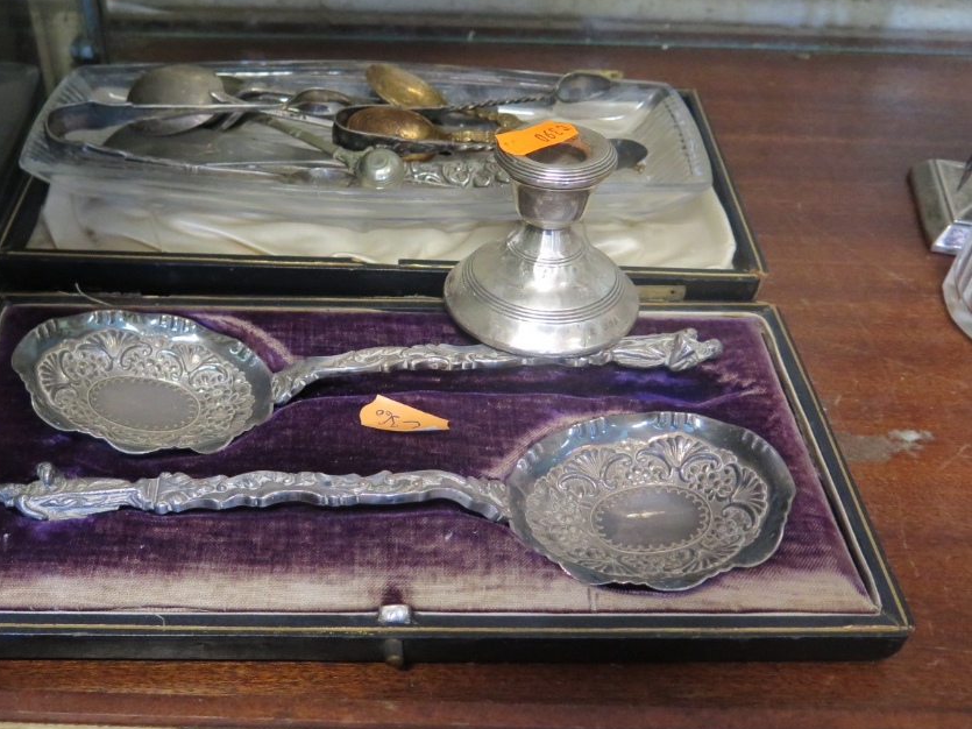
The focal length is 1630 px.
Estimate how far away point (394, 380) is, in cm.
46.7
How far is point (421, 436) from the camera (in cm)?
44.8
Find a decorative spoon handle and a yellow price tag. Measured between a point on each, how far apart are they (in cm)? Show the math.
Decorative spoon handle: pixel (245, 494), depth ≈ 42.1 cm
Yellow price tag: pixel (398, 417), depth ≈ 45.0 cm
Gap across the image ≈ 4.4 cm
Depth gap = 45.0 − 42.1 = 2.9 cm
Total distance = √(gap across the image² + depth gap²) = √(4.4² + 2.9²) = 5.3 cm
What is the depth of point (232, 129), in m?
0.533
